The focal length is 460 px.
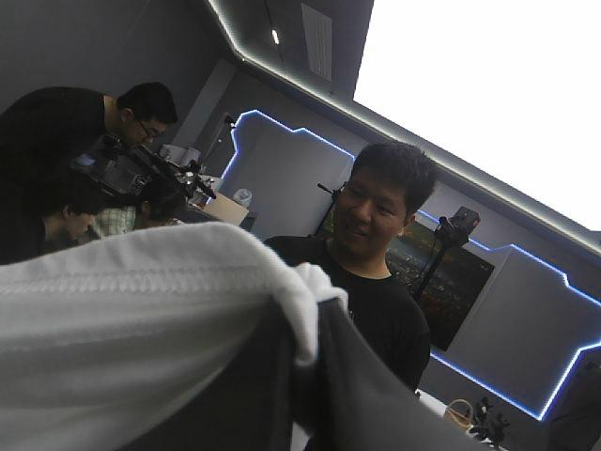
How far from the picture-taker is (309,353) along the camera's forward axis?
98 millimetres

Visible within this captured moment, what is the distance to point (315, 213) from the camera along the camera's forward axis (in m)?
4.75

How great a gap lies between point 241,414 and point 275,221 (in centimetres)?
468.9

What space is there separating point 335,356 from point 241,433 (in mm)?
29

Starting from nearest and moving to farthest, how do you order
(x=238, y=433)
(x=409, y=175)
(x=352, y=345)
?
1. (x=238, y=433)
2. (x=352, y=345)
3. (x=409, y=175)

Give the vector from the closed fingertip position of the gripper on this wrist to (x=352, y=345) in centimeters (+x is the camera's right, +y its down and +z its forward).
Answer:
(0.9, -0.4, -3.1)

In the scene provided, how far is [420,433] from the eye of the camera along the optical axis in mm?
63

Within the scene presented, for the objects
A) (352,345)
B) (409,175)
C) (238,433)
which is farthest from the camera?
(409,175)

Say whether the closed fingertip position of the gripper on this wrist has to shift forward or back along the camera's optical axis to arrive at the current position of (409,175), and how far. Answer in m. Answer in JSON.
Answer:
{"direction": "forward", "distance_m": 0.608}

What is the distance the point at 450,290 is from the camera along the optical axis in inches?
165.92

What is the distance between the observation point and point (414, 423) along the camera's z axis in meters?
0.07

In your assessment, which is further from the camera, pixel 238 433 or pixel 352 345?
pixel 352 345

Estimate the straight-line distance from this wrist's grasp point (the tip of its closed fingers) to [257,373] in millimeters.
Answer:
43

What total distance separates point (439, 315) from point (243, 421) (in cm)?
442.9

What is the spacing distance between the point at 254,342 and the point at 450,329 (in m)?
4.45

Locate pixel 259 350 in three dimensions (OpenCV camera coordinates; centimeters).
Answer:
(-0.8, 2.8, 8.8)

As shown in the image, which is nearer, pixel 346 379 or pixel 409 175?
pixel 346 379

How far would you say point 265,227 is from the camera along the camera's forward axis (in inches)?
186.53

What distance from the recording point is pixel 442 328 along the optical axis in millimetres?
4187

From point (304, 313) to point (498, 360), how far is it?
459.2 cm

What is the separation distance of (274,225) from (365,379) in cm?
467.2

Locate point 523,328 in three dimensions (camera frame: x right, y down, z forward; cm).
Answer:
(198.4, 110.4, 414.9)

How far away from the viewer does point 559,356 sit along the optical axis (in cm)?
412.4

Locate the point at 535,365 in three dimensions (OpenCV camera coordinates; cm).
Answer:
(207.7, 141.8, 412.0)

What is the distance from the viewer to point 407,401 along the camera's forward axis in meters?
0.07
